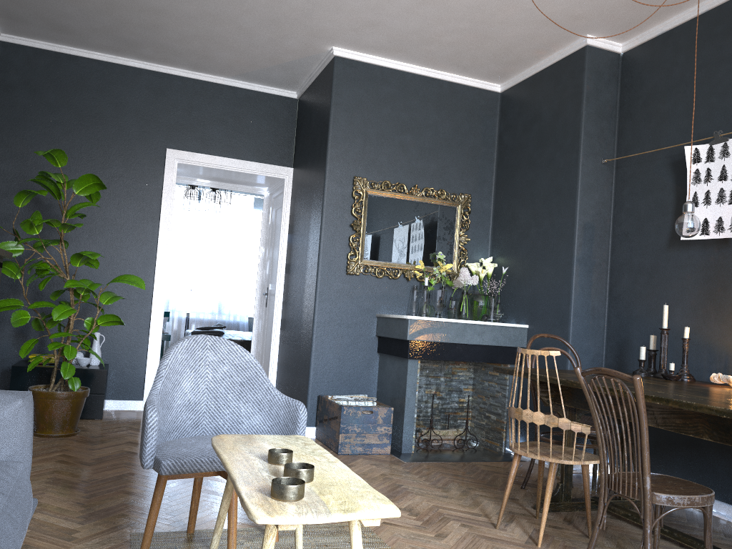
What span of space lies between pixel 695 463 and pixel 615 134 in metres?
2.26

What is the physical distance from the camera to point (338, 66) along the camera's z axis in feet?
16.2

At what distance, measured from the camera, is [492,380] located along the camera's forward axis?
4.96 meters

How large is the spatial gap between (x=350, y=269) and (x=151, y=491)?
2.32m

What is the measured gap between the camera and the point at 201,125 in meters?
5.68

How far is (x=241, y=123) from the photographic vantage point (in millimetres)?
5805

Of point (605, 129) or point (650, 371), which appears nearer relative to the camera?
point (650, 371)

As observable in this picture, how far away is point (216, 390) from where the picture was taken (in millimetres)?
2634

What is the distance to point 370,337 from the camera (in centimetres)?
499

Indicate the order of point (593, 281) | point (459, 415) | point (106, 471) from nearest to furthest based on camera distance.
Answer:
point (106, 471), point (593, 281), point (459, 415)

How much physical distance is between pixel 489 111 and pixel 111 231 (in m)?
3.38

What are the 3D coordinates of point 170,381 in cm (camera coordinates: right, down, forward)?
(-76, 38, 246)

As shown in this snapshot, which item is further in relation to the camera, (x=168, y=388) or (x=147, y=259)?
(x=147, y=259)

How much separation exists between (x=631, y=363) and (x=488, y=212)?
180 centimetres

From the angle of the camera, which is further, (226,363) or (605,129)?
(605,129)

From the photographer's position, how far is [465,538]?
2.78 meters

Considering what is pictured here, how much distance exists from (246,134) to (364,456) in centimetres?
316

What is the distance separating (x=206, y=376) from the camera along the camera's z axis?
2621 millimetres

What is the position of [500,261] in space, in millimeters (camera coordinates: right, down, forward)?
(1105, -193, 5225)

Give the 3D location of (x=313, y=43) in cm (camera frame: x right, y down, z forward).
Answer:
(-40, -185, 487)

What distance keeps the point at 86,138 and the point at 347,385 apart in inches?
119

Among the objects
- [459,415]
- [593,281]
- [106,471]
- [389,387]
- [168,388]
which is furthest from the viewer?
[459,415]

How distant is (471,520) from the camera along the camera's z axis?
305cm
